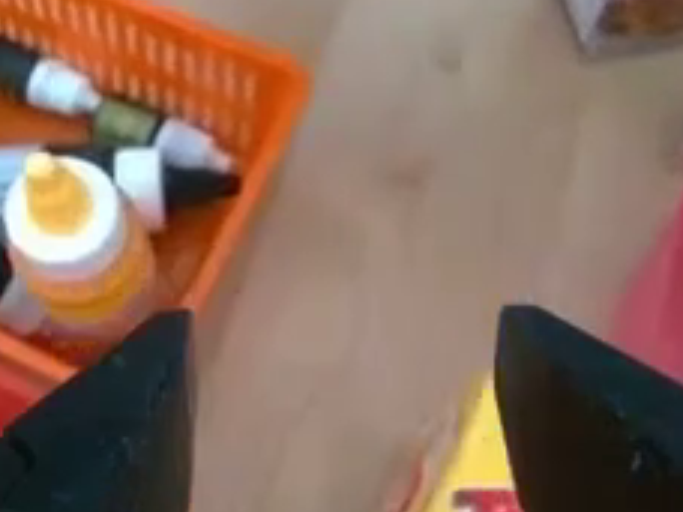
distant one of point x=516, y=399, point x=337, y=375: Point x=337, y=375.
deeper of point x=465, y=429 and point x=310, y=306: Point x=310, y=306.
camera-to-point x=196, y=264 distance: 313 mm.
